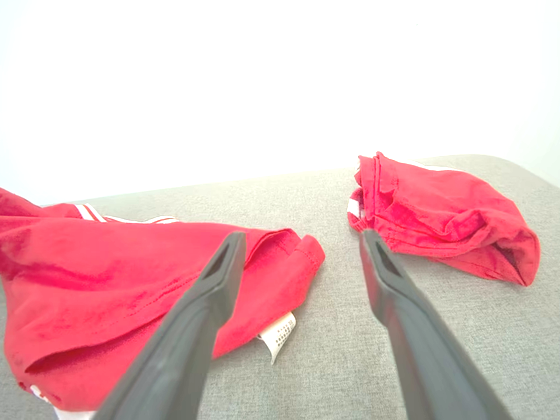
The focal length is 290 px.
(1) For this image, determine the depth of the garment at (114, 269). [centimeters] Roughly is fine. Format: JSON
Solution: {"answer_cm": 26}
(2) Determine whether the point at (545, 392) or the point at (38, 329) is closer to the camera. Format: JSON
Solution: {"answer": "point at (545, 392)"}
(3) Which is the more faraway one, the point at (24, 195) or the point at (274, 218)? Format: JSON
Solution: {"answer": "point at (24, 195)"}
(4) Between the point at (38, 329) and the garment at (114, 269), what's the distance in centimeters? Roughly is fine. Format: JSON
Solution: {"answer_cm": 6}
